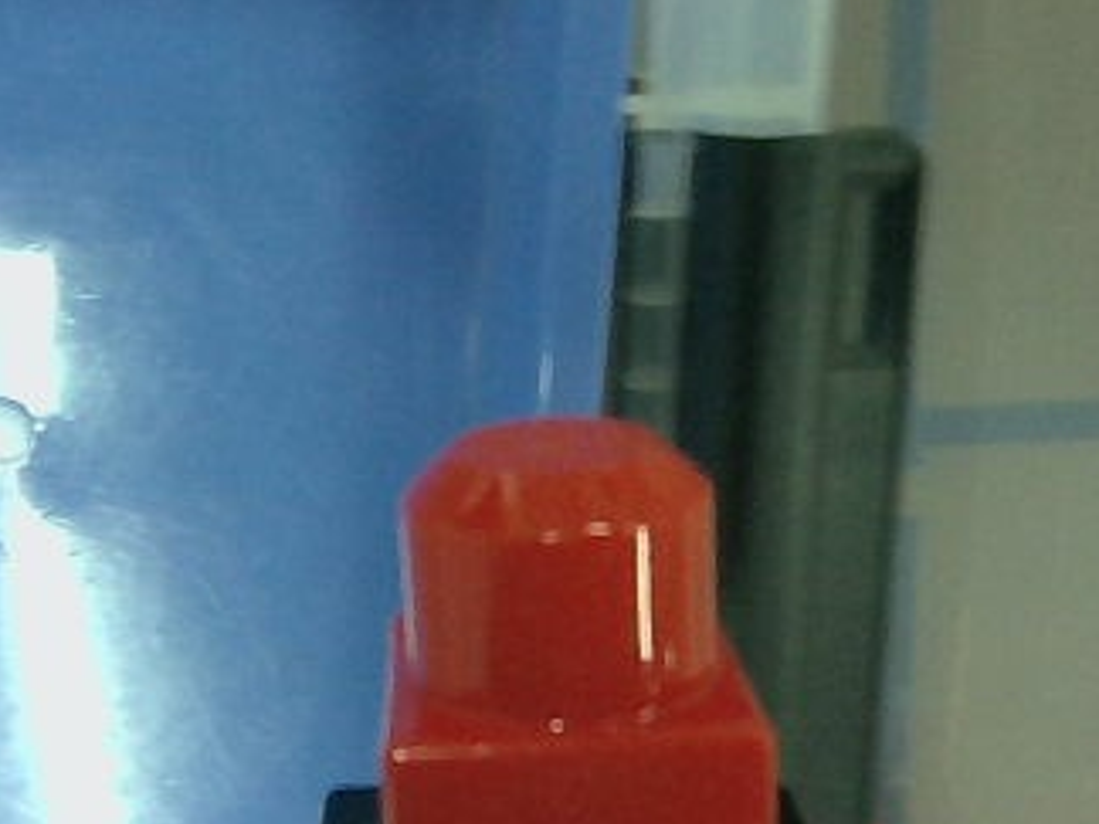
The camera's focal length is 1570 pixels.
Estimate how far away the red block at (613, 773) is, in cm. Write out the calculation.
True size ≈ 3.0 cm
Edge pixels: (388, 773), (775, 773)
Size in pixels = 775 - 388 = 387 px
Depth = focal length * true size / size in pixels = 1570 * 3.0 / 387 = 12.2 cm
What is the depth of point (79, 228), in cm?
35.0
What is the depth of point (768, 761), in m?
0.12
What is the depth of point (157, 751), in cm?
36.9
